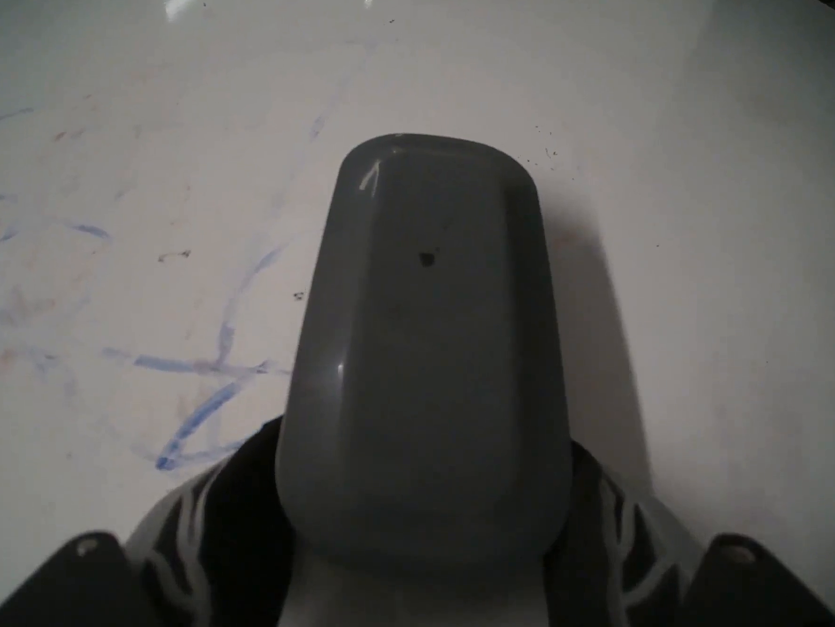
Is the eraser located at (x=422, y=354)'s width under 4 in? yes
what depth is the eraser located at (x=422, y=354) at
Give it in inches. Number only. 4
